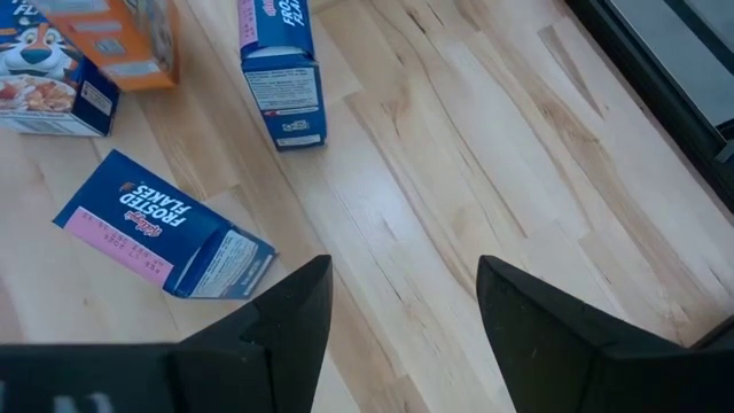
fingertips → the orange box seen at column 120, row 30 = 25.1 cm
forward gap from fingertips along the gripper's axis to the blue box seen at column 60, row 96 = 17.4 cm
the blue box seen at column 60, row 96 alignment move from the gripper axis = left by 23.2 cm, then up by 3.9 cm
